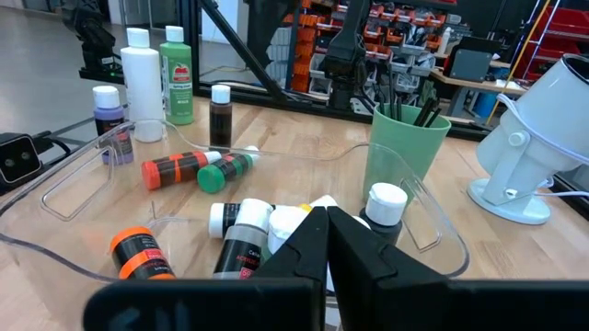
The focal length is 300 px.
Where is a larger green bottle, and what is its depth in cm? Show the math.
Location: (175, 51)
Edge pixels: (174, 25), (178, 124)
Span in pixels = √((178 - 174)² + (124 - 25)²) = 99 px
Real span ≈ 16.1 cm
Depth = focal length · real span / span in pixels = 300 · 16.1 / 99 = 48.8 cm
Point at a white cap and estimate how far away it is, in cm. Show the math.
Location: (387, 197)
Edge pixels: (369, 198), (402, 210)
Span in pixels = √((402 - 369)² + (210 - 198)²) = 35 px
Real span ≈ 2.4 cm
Depth = focal length · real span / span in pixels = 300 · 2.4 / 35 = 20.6 cm
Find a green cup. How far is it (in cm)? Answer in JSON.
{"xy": [414, 141], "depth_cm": 31.4}
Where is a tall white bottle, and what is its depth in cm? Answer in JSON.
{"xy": [140, 58], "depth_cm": 40.7}
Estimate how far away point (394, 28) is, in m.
1.920
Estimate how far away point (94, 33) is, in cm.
65.1
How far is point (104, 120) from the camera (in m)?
0.368
